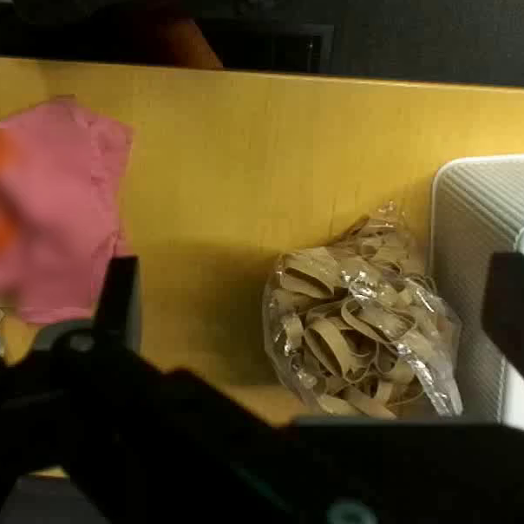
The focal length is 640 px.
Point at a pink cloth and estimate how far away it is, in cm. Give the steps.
Location: (61, 180)
Endpoints: (21, 317), (86, 110)
Span in the image = sqrt((86 - 21)^2 + (317 - 110)^2) = 217 px
Actual span ≈ 20.7 cm
Distance = focal length * actual span / span in the image = 640 * 20.7 / 217 = 61.1 cm
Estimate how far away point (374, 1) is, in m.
1.30
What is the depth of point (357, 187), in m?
0.60
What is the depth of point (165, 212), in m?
0.62
